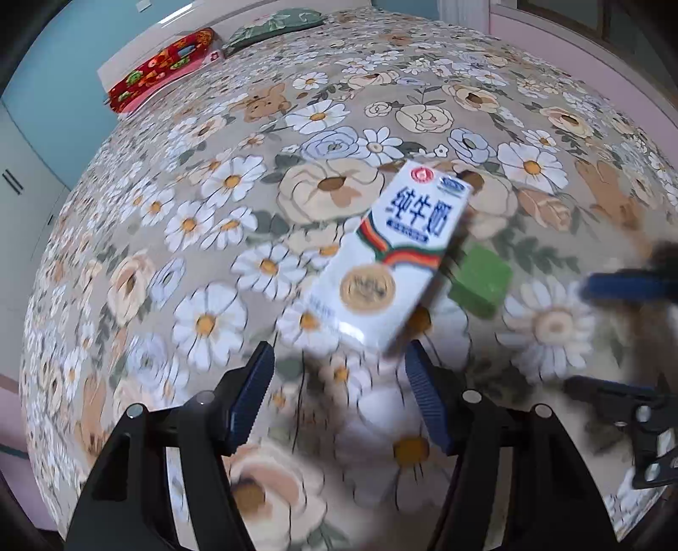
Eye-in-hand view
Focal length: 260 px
> Which is further into the scene, the milk carton at column 392, row 250 or the bed at column 212, row 190?
A) the milk carton
B) the bed
B
> Estimate the camera's range to the surface at column 375, row 332.
A) 12 centimetres
B) 17 centimetres
A
> The surface at column 172, row 187 — depth?
A) 14 centimetres
B) 27 centimetres
C) 19 centimetres
D) 10 centimetres
B
> From the camera, how far is the surface at column 243, row 488?
A) 18 centimetres
B) 12 centimetres
C) 27 centimetres
D) 40 centimetres
B
> If I'm looking through this camera, how far away is the surface at column 272, row 265?
A) 38 centimetres
B) 4 centimetres
C) 18 centimetres
D) 9 centimetres
C
> What's the depth to the surface at column 514, row 405?
A) 12 centimetres
B) 7 centimetres
A
> The surface at column 451, row 427 or the surface at column 166, row 115, farther from camera?
A) the surface at column 166, row 115
B) the surface at column 451, row 427
A
